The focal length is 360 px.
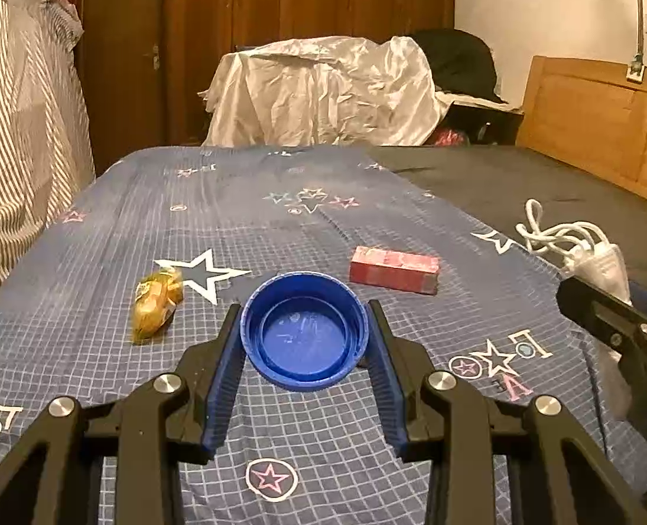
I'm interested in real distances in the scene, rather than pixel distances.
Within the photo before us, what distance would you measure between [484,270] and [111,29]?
2606mm

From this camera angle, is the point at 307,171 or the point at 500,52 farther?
the point at 500,52

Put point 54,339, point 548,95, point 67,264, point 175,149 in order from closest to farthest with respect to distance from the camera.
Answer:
point 54,339 → point 67,264 → point 175,149 → point 548,95

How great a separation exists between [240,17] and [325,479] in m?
2.099

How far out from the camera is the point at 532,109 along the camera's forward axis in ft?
4.803

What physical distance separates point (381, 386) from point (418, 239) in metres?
0.579

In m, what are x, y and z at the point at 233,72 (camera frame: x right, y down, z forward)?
(-0.373, -0.785, 1.326)

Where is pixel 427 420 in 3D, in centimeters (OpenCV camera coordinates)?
(2.2, 3.4, 6.9)

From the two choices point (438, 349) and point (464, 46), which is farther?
point (464, 46)

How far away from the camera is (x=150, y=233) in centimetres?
58.2

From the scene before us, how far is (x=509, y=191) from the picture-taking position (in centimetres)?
95.7

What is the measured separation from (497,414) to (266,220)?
0.637 metres

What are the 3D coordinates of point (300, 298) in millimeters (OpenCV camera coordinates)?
(-7, 12, 119)

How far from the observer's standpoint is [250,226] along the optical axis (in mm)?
649

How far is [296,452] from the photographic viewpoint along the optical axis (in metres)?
0.258

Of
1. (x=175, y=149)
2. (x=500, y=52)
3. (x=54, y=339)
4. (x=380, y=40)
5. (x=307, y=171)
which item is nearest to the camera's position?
(x=54, y=339)

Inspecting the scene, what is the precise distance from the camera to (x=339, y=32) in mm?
1811

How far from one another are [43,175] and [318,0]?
5.644 ft

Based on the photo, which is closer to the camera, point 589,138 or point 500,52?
point 589,138

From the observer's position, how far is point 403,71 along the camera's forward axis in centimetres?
158.6

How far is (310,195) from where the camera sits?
0.816 meters

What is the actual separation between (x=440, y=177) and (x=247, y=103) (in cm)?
86.7

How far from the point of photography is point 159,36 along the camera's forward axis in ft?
6.238
